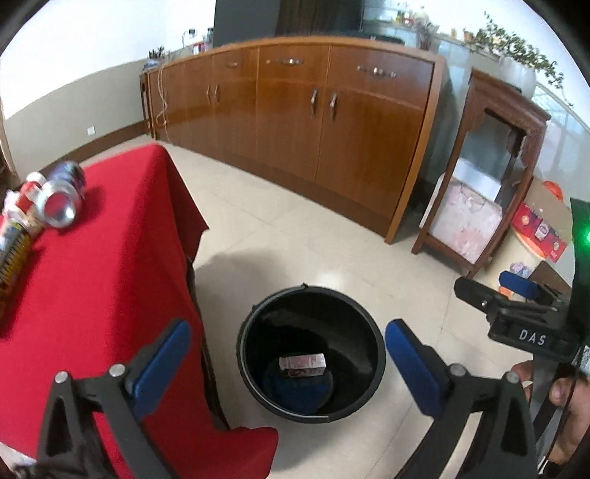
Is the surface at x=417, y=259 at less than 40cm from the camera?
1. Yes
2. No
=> 2
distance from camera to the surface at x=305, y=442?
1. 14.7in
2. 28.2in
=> 1
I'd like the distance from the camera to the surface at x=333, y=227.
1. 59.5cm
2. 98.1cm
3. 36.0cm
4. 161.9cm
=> 2
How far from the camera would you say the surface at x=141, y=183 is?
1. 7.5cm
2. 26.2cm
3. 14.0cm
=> 2
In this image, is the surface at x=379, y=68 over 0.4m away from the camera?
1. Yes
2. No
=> 1
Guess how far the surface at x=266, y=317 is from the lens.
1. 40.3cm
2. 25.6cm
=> 1
